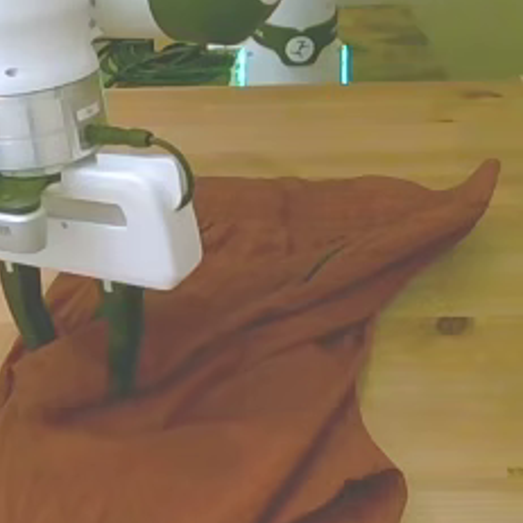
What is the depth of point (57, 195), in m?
0.551
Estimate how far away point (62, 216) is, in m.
0.552
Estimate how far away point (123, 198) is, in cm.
51.8
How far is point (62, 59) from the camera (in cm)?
51.3
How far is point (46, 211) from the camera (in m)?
0.558
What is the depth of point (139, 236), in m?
0.522
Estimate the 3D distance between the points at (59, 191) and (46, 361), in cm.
15.7
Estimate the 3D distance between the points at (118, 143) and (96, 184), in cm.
2.8
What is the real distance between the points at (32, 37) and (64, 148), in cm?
6.8
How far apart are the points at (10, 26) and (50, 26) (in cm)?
2.3
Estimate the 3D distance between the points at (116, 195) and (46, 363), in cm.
18.1
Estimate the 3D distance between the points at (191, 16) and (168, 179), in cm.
9.5
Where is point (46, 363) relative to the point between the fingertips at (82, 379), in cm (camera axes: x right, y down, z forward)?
-2.7, -0.8, 1.4
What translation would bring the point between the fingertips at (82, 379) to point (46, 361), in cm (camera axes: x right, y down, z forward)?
-2.7, -0.9, 1.4
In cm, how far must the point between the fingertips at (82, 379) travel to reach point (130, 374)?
4.2
